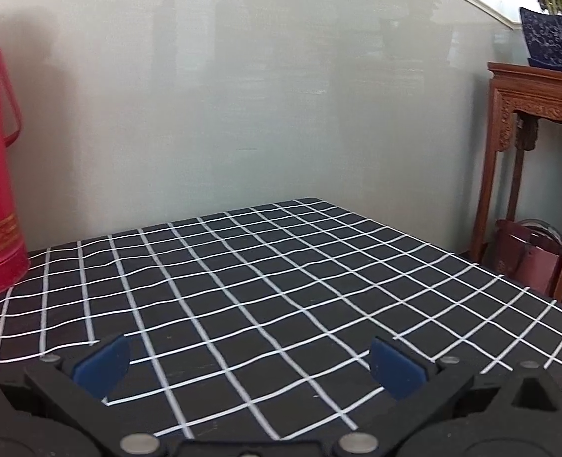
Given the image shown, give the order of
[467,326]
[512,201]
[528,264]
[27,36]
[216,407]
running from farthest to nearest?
[512,201], [528,264], [27,36], [467,326], [216,407]

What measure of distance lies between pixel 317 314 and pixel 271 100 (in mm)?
405

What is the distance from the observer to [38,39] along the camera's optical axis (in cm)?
38.0

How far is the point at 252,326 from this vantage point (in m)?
0.302

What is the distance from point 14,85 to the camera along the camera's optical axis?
0.381 metres

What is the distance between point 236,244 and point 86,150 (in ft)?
0.834

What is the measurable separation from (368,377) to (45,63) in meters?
0.531

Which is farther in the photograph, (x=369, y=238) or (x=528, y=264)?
(x=528, y=264)

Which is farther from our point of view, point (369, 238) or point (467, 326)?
point (369, 238)

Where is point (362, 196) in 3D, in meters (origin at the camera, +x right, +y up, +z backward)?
(0.173, 0.069, -0.770)

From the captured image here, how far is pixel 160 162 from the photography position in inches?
20.87

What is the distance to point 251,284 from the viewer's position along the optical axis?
371mm

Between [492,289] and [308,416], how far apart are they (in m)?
0.264

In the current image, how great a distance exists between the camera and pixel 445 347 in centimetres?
26.8

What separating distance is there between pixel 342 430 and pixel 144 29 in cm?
54.1

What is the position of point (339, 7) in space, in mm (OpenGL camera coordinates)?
(119, 423, -615)

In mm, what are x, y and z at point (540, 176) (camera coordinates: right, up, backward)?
(884, 188, -1026)

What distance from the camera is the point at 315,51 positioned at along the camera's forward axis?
61.8 cm

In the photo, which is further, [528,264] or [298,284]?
[528,264]

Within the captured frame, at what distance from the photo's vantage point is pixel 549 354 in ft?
0.800

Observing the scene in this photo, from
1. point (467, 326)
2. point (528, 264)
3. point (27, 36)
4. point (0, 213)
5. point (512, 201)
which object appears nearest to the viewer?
point (467, 326)

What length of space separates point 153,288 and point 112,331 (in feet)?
0.260

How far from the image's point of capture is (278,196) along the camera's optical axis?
2.159 ft
